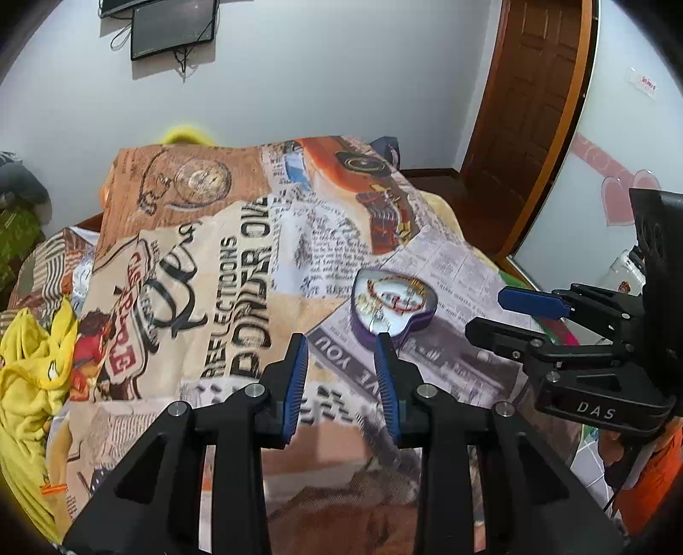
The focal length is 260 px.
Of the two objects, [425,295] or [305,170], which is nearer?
[425,295]

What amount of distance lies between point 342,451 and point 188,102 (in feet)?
4.615

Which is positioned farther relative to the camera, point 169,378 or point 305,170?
point 305,170

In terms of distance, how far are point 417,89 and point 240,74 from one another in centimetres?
112.2

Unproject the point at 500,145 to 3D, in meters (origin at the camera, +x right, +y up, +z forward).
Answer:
(1.200, 0.988, 1.543)

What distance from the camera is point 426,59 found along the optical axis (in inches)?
47.68

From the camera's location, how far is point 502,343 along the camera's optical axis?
12.7 centimetres

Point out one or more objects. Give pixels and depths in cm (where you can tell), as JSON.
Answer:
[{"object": "yellow crumpled cloth", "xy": [25, 384]}, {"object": "brown wooden door", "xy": [533, 102], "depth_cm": 113.8}]

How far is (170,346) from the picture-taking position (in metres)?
0.215

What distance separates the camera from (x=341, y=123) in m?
1.365

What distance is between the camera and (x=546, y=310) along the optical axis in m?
0.145

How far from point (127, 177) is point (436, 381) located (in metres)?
0.680

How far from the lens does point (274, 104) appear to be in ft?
3.651

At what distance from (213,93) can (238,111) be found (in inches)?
6.68

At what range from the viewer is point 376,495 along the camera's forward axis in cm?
13.5

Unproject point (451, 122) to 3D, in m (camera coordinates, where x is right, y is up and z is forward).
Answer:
(0.861, 1.210, 1.691)

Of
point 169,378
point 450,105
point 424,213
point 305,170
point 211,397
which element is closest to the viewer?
point 211,397

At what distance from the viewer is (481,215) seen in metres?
1.716
